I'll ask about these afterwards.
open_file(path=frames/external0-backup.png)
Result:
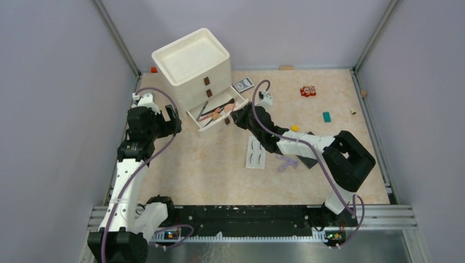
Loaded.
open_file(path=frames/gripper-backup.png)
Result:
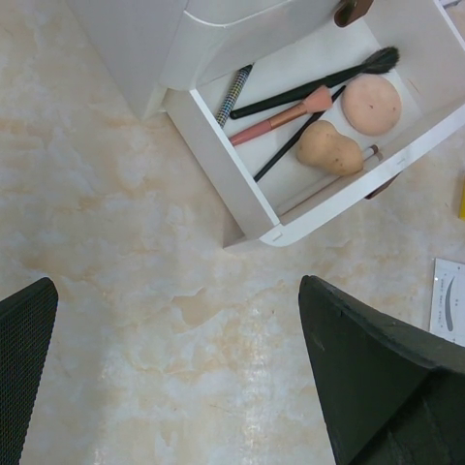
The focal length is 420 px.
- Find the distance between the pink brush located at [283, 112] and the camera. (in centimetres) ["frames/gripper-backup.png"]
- 36.8 cm
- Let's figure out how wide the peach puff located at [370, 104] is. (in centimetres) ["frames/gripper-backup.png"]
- 5.8 cm
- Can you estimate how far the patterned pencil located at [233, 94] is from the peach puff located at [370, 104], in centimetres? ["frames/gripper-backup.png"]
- 13.2 cm
